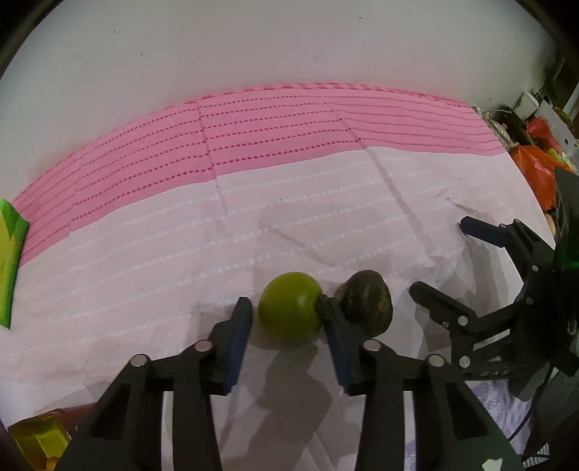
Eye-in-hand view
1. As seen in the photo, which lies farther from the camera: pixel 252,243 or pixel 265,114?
Pixel 265,114.
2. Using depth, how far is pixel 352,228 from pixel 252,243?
Approximately 7.4 cm.
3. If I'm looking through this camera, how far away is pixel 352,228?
Approximately 16.0 cm.
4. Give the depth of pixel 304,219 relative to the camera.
Approximately 15.9 cm.
